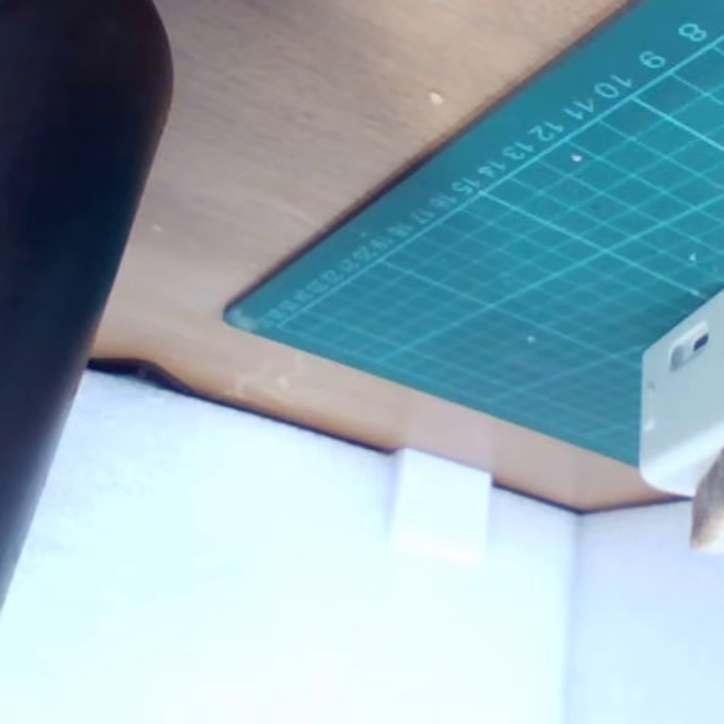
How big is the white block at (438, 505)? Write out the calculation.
True size ≈ 6.8 cm
Endpoints: (434, 556), (443, 459)
Size in the image = √((443 - 434)² + (556 - 459)²) = 97 px
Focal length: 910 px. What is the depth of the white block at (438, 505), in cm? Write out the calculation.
Depth = focal length × true size / size in the image = 910 × 6.8 / 97 = 63.8 cm
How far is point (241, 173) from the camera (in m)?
0.358
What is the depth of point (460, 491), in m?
0.666
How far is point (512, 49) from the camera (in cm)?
27.4
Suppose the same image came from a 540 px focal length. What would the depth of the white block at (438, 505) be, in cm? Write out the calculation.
Depth = focal length × true size / size in the image = 540 × 6.8 / 97 = 37.9 cm
